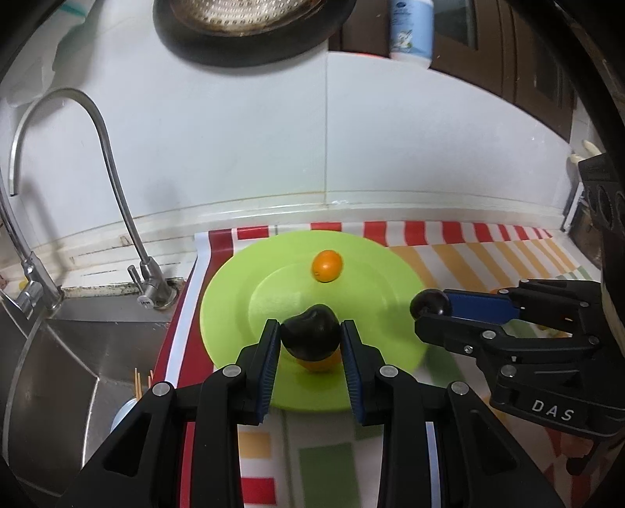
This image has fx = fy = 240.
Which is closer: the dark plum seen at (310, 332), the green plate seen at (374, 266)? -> the dark plum
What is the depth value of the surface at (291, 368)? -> 175 mm
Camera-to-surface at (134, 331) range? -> 225 mm
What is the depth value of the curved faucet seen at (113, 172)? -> 155 mm
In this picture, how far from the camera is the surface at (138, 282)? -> 203 mm
